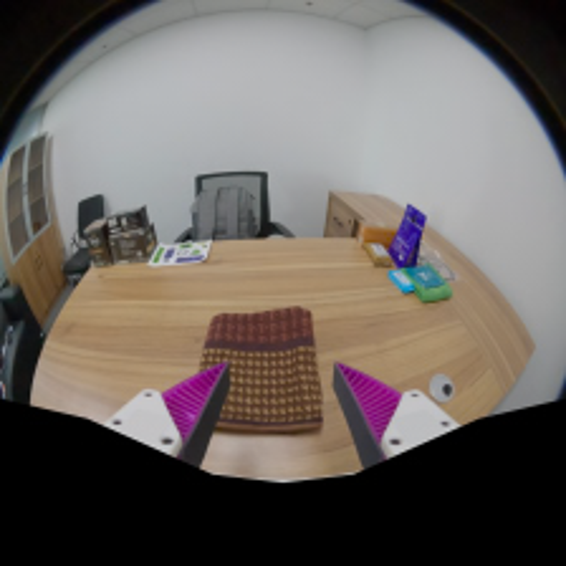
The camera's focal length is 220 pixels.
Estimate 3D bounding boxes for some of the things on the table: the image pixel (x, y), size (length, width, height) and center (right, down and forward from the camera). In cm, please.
1. brown patterned towel: [271, 357]; [18.7, 17.4, 7.0]; [-3.8, 12.9, 31.1] cm

